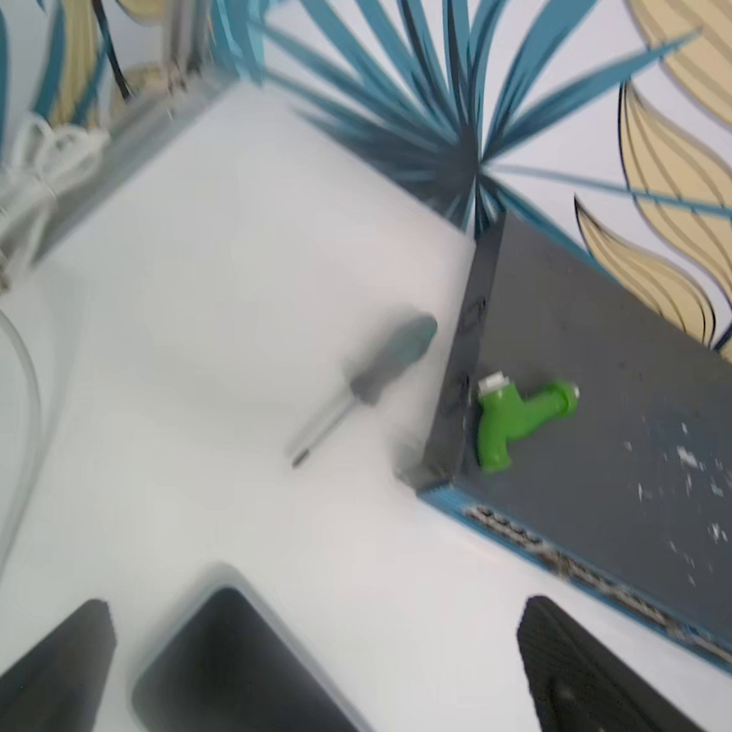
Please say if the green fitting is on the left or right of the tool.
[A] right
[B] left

[A] right

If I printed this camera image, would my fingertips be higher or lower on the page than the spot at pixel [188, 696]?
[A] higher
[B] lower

[A] higher

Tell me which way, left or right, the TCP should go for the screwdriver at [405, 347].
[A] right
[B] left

[A] right

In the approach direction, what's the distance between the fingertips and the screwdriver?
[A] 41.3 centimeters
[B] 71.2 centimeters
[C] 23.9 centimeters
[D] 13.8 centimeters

[C] 23.9 centimeters

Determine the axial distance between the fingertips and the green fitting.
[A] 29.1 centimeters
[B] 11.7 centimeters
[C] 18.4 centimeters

[C] 18.4 centimeters

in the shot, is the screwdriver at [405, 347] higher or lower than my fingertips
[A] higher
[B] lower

[A] higher

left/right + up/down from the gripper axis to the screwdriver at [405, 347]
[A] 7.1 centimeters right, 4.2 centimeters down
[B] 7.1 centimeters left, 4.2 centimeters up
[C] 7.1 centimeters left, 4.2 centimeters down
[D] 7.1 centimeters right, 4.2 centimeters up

[A] 7.1 centimeters right, 4.2 centimeters down

